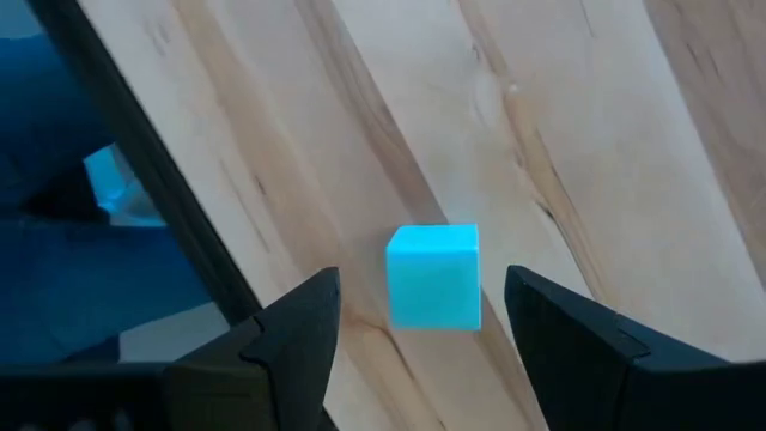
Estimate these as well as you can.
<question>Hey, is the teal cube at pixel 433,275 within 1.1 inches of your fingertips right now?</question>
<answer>Yes</answer>
